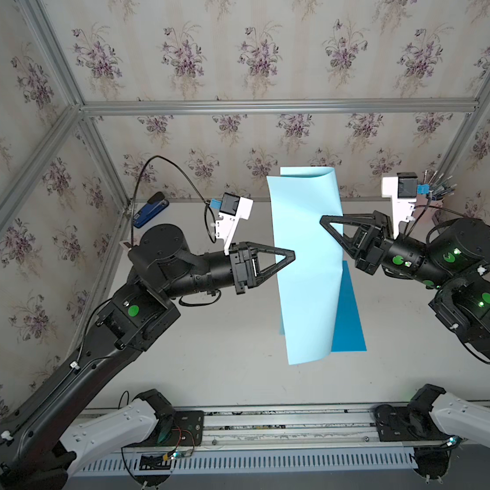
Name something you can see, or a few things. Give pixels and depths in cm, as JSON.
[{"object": "blue black stapler", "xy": [157, 203], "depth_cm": 116.9}, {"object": "aluminium mounting rail", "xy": [352, 428], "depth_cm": 76.1}]
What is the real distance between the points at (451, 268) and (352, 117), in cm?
74.1
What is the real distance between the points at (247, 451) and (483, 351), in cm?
56.2
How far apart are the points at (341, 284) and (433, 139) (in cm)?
81.7
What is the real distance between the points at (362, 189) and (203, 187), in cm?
61.8
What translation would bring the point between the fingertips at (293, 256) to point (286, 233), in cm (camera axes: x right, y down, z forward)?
-1.1, -3.6, -0.7
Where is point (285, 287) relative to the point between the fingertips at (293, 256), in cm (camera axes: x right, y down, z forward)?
-1.2, 5.0, -0.2
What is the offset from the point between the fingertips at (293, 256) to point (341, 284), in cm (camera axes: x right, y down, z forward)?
7.9, 4.6, 1.1
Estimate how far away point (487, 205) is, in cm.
99.5
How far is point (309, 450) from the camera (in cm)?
73.2
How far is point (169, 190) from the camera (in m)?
1.230
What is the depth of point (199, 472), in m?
0.697
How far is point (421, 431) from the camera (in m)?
0.661
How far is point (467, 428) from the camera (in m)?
0.569
